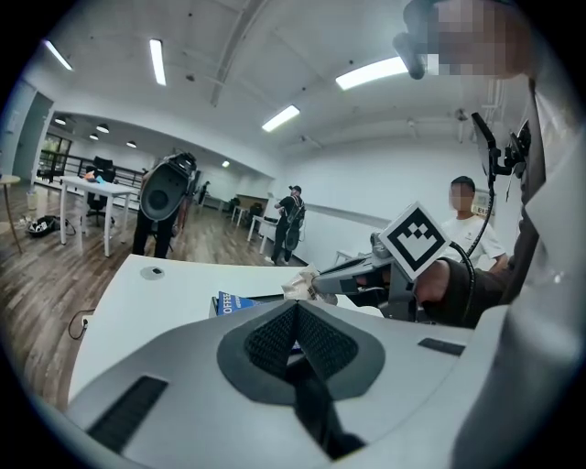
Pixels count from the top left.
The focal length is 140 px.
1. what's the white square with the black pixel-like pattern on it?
it's a printed visual marker, like the kind used for tracking.
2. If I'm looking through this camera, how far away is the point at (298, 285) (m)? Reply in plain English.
The point at (298, 285) lies at roughly 0.20 m from the camera.
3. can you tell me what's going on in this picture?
it's a fisheye view from a gripper over a white table in a bright room with wooden floors, with several people around and another device with a black and white marker on it nearby.
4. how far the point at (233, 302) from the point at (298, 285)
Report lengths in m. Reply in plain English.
Taking depth into account, the point at (233, 302) and the point at (298, 285) are 0.10 m apart.
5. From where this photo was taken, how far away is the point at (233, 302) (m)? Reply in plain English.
Along the camera's viewing axis, the point at (233, 302) is 0.17 m out.
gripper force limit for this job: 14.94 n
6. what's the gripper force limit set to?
the gripper force limit is 14.94 n.
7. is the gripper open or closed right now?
it looks closed, or nearly so
